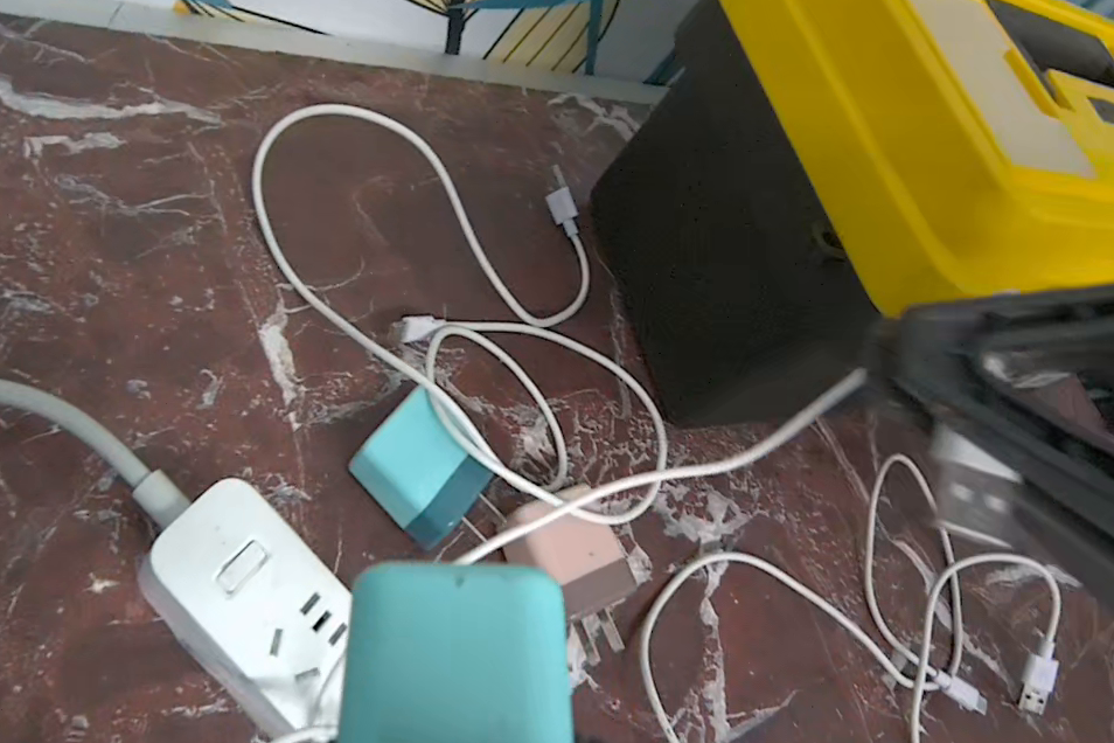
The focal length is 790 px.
If this photo were rotated 180 degrees, which side would the white plug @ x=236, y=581 be on, left or right?
right
To set a block down between the white plug and the teal charger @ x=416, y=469 in the image, which side of the teal charger should it go on, left or right?
left
